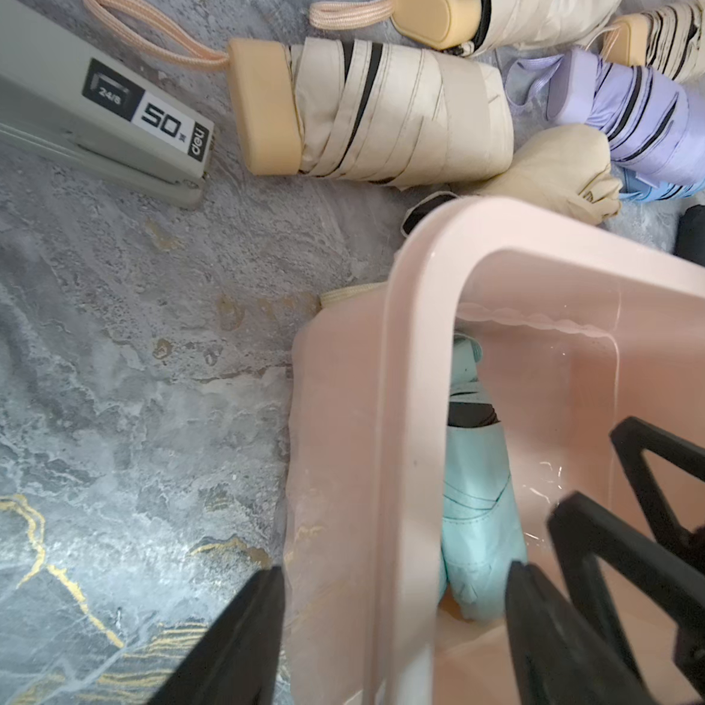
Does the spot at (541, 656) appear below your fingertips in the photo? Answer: yes
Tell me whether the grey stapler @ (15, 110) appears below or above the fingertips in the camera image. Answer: above
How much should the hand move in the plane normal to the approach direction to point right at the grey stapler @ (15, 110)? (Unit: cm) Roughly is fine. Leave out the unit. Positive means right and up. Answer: -13, 10
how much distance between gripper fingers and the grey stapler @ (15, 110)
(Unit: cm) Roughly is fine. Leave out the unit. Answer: 18
